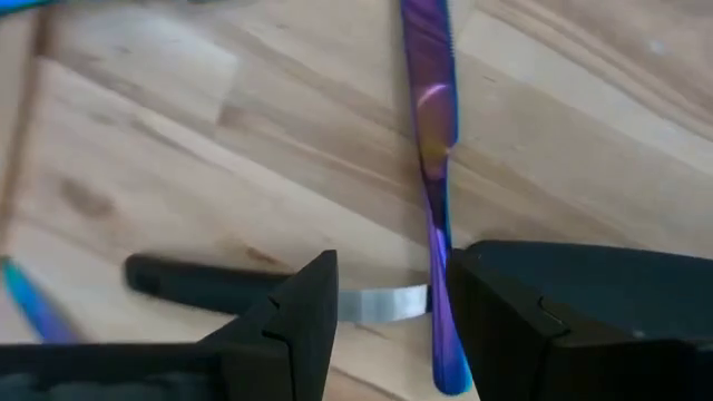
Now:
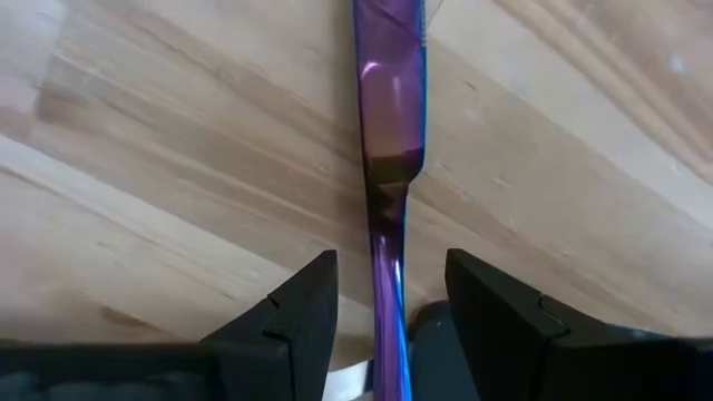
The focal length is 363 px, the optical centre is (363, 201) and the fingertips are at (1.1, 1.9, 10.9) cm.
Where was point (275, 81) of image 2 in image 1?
[357, 89]
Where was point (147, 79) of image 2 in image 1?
[282, 96]
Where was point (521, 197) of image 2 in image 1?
[539, 159]
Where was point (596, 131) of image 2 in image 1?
[595, 105]
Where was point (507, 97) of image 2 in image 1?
[519, 85]
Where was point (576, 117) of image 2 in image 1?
[577, 95]
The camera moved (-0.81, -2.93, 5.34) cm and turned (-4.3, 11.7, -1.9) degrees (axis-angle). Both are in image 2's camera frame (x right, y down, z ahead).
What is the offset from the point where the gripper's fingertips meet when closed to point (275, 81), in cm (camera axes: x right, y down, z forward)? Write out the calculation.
In image 1: (357, 89)
Lens distortion: small
Corrected for the turn = (357, 89) rotated by (4.3, -11.7, 1.9) degrees = (285, 54)
Disparity in y = 54 − 81 = -27 px
Pixels from centre = 54 − 201 = -147 px
Depth = (focal length × move down − pixels from centre × move ahead) / disparity = (363 × (-2.93) − (-147) × 5.34) / (-27) = (-1063.59 − (-784.98)) / (-27) = -278.61 / (-27) = 10.3 cm
Right of the camera = (x − centre x) × depth / focal length = (275 − 363) × 10.3 / 363 = -2.5 cm
Down from the camera = (y − centre y) × depth / focal length = (81 − 201) × 10.3 / 363 = -3.4 cm
Offset = (right, down, depth) − fingertips = (-2.5, -3.4, 10.3) − (1.1, 1.9, 10.9) = (-3.6, -5.3, -0.6) cm
Between the fingers? no
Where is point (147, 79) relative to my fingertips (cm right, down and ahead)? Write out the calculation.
In image 1: (282, 96)
Lens distortion: small
Corrected for the turn = (282, 96) rotated by (4.3, -11.7, 1.9) degrees = (200, 53)
Disparity in x = 200 − 147 = 53 px
Pixels from centre = 200 − 363 = -163 px
Depth = (focal length × move right − pixels from centre × move ahead) / disparity = (363 × (-0.81) − (-163) × 5.34) / 53 = (-294.03 − (-870.42)) / 53 = 576.39 / 53 = 10.9 cm
Right of the camera = (x − centre x) × depth / focal length = (147 − 363) × 10.9 / 363 = -6.5 cm
Down from the camera = (y − centre y) × depth / focal length = (79 − 201) × 10.9 / 363 = -3.7 cm
Offset = (right, down, depth) − fingertips = (-6.5, -3.7, 10.9) − (1.1, 1.9, 10.9) = (-7.6, -5.6, 0.0) cm
Between the fingers? no
